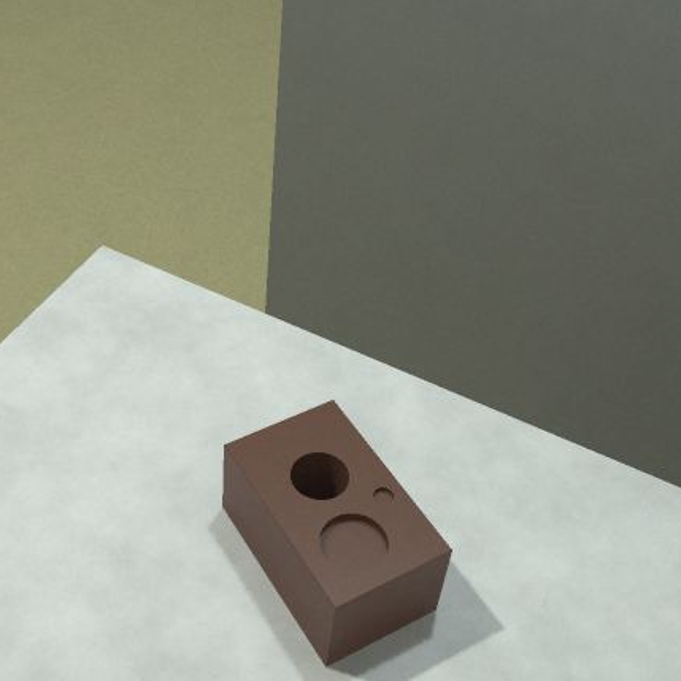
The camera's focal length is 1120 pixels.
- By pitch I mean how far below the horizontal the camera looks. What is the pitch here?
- About 45°
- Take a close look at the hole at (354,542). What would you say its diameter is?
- About 4.1 centimetres
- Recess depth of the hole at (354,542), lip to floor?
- About 0.6 centimetres
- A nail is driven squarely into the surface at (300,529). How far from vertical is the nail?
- About 0°
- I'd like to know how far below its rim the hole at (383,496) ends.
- About 0.4 centimetres
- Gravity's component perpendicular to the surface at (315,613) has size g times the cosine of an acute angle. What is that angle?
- About 90°
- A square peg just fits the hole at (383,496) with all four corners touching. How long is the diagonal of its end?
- About 1.3 centimetres
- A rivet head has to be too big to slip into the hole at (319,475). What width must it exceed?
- About 3.7 centimetres
